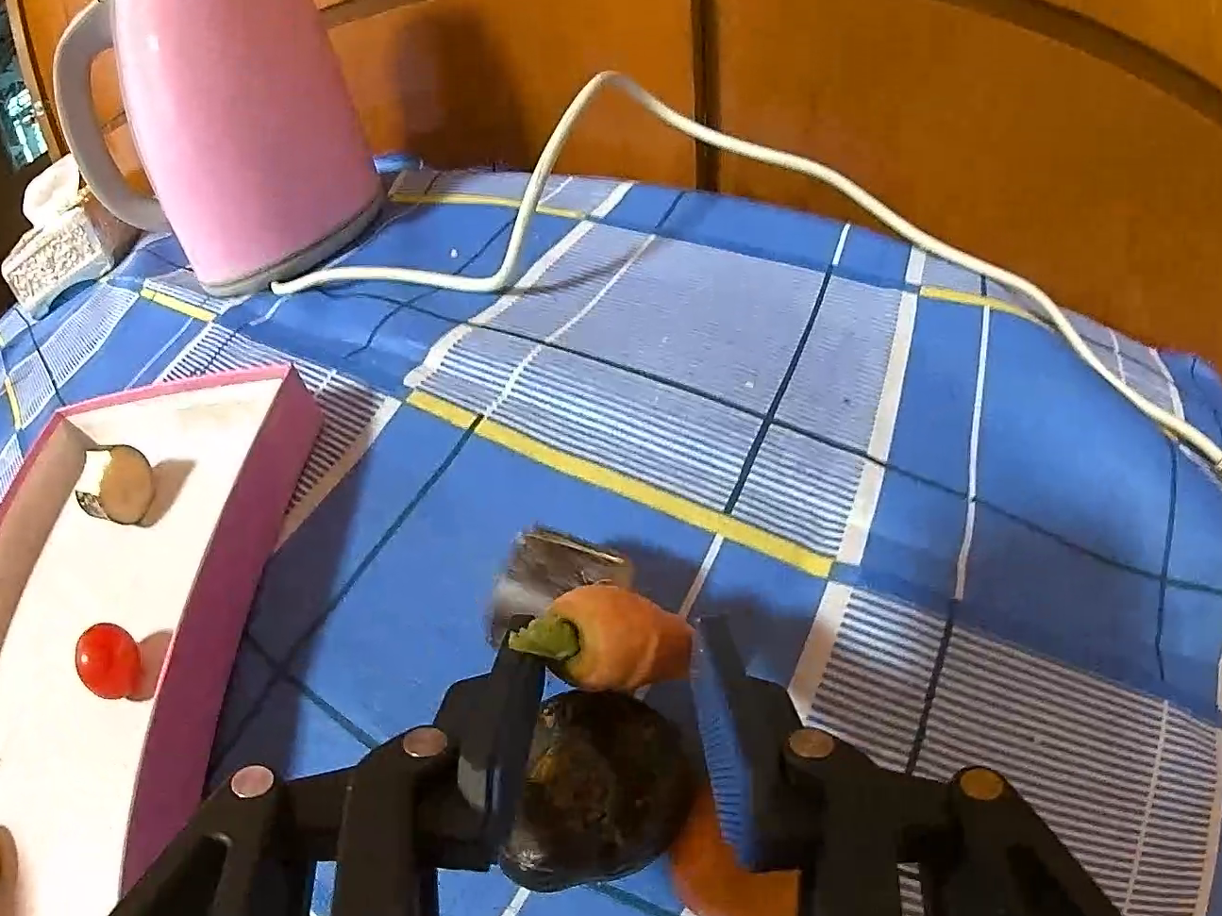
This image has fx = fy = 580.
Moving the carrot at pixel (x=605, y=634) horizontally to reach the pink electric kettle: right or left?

left

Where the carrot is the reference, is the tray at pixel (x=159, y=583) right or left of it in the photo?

left

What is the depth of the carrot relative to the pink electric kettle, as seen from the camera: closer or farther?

closer

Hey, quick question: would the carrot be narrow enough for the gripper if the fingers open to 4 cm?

yes

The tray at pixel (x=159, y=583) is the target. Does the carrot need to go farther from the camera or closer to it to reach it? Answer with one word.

farther

